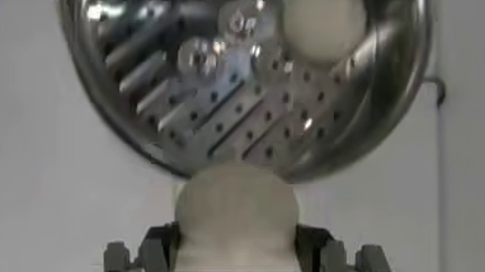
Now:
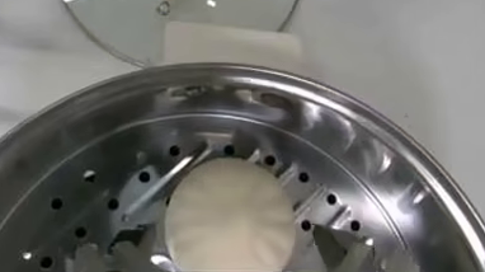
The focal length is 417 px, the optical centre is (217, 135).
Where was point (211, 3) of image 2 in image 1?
out of view
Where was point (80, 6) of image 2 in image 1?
out of view
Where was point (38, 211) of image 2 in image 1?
out of view
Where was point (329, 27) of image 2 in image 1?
out of view
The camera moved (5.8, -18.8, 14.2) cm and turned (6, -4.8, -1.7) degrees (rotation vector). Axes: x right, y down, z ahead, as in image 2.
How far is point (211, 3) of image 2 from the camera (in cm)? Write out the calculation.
In image 1: out of view, so can't triangulate
Estimated depth ≈ 46.7 cm
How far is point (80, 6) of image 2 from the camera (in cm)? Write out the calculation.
In image 1: out of view, so can't triangulate
Estimated depth ≈ 44.7 cm
